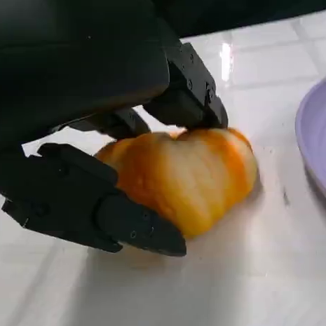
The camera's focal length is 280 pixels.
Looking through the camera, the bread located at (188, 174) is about 5.2in away.
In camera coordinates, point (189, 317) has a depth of 4.8in.
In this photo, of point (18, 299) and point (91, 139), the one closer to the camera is point (18, 299).
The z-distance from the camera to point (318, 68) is 10.1in.
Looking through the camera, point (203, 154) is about 5.5in away.
